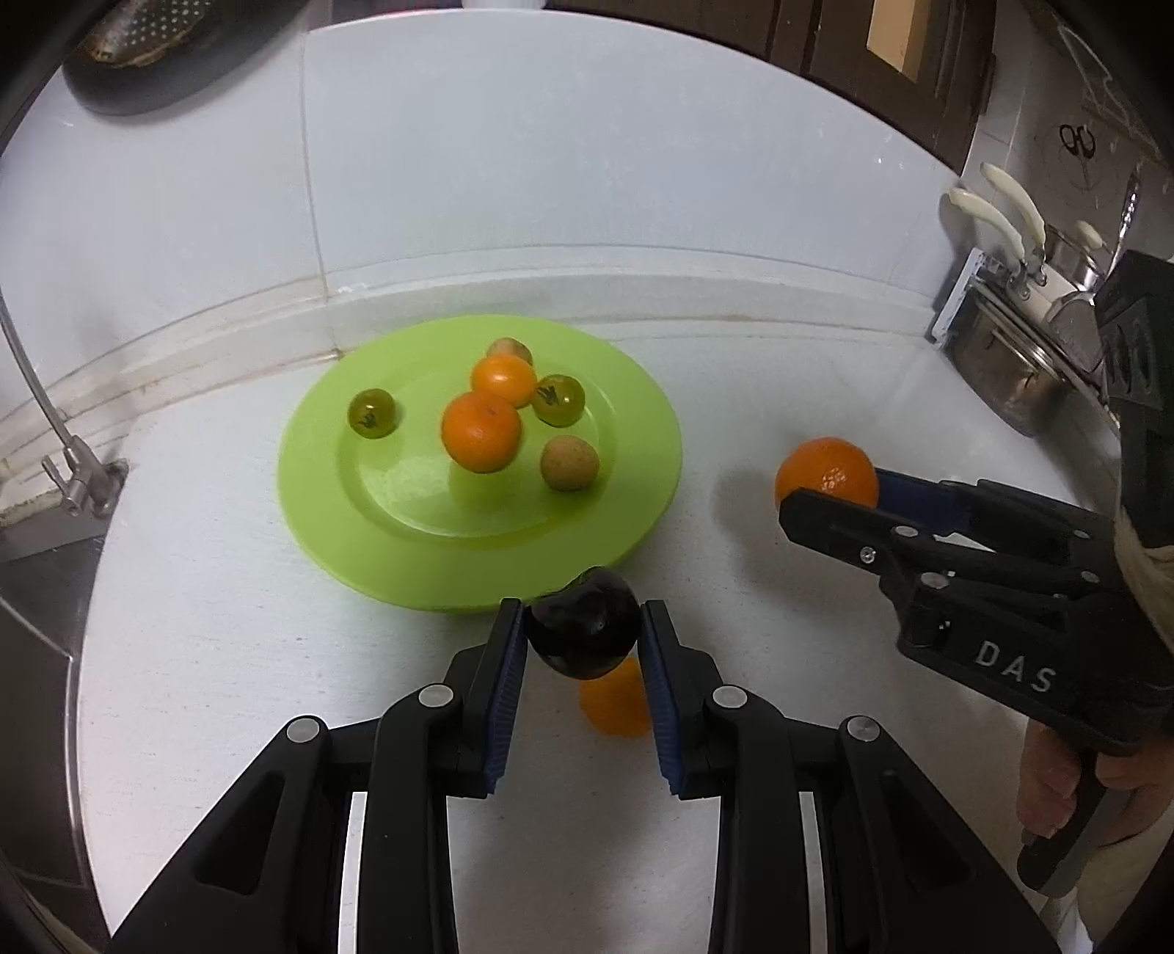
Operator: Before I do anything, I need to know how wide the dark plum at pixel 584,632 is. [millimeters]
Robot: Somewhere near 29 mm.
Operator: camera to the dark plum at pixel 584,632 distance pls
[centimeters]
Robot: Estimated at 10.6 cm.
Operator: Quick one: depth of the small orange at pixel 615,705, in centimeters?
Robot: Around 14.6 cm.
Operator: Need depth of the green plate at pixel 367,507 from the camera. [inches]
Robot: Depth: 8.0 in.
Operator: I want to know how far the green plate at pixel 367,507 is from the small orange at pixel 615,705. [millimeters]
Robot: Close to 147 mm.
